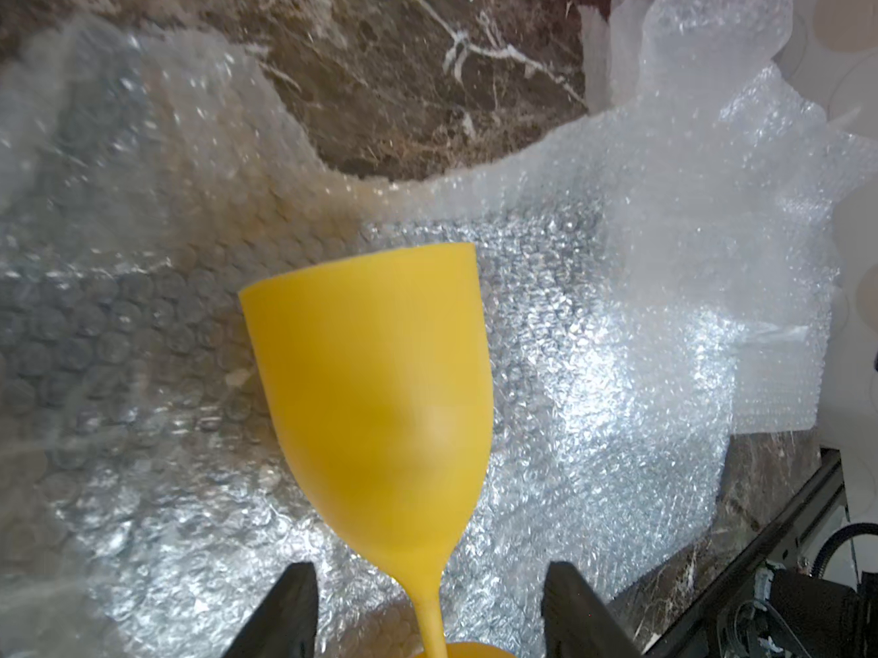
Operator: Looking at this image, is the gripper to the left of the yellow goblet @ (x=366, y=329)? Reply YES or NO.
Robot: NO
Operator: If the gripper has to reach the yellow goblet @ (x=366, y=329), which way should it move vertically in the image, up or down?
Robot: up
Operator: Will the fingertips stop short of the yellow goblet @ (x=366, y=329) if the gripper is pushed forward 10 centimeters? Reply YES or NO.
Robot: NO
